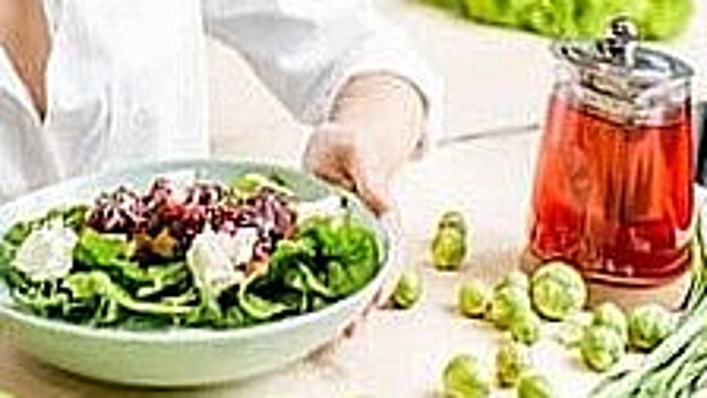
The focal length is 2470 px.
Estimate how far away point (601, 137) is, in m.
1.212
